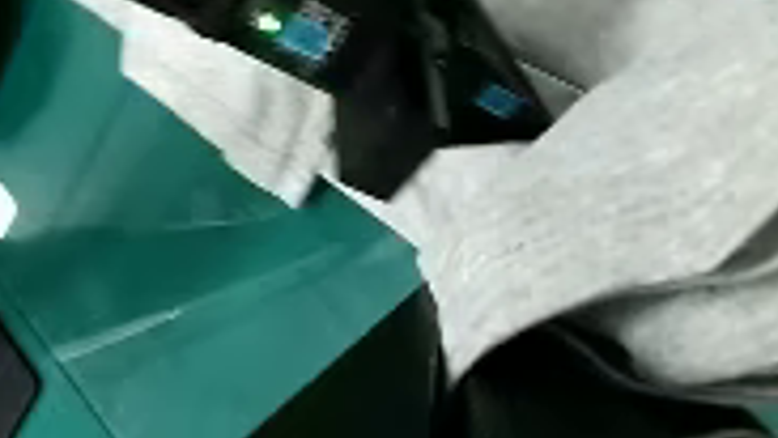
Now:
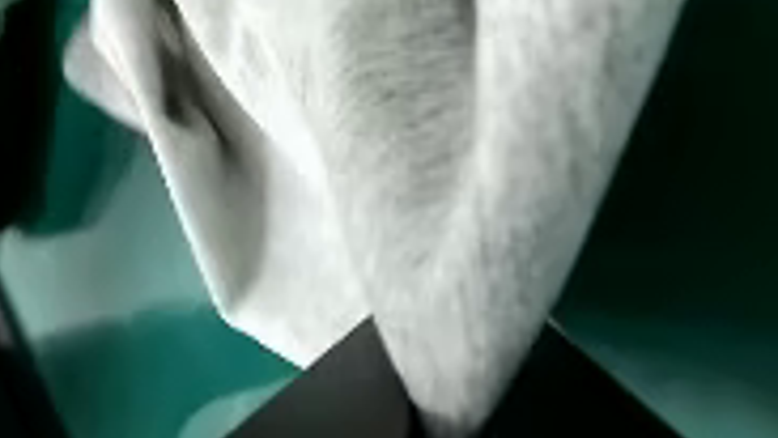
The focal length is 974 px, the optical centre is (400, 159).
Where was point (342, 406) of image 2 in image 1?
on the gripper
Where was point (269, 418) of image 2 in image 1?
on the gripper
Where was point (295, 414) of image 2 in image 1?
on the gripper
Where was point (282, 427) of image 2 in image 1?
on the gripper
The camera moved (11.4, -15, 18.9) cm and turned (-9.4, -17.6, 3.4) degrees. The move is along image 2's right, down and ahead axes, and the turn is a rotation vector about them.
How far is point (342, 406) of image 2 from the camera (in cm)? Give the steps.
In image 1: it moves with the camera, so can't triangulate
Estimated depth ≈ 11.7 cm
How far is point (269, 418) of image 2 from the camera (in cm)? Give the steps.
In image 1: it moves with the camera, so can't triangulate
Estimated depth ≈ 11.3 cm
